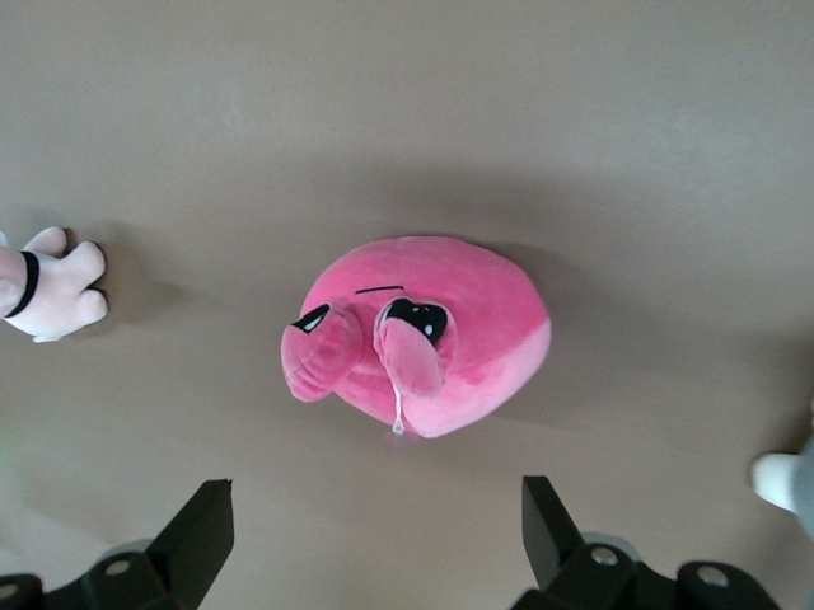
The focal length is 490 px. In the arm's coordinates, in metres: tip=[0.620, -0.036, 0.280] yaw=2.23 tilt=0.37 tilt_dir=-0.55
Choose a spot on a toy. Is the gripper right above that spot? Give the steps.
Toy: at (422, 331)
Where the gripper would land: (471, 351)
Offset right in the image ≈ -0.018 m
Offset up in the image ≈ 0.023 m
Image right, in the arm's axes = (cos(yaw), sin(yaw)) = (cos(2.23), sin(2.23)) = (-0.612, 0.790)
Image up, in the arm's axes = (-sin(yaw), cos(yaw)) = (-0.790, -0.612)
Move = offset right · image right + offset up · image up = -0.018 · (-0.612, 0.790) + 0.023 · (-0.790, -0.612) = (-0.007, -0.028) m
Goal = tip + move = (0.620, -0.036) + (-0.007, -0.028) = (0.613, -0.064) m
Distance to move = √((-0.007)² + (-0.028)²) = 0.029 m
Lined up (within 0.02 m)? 0.029 ≥ 0.02, so no
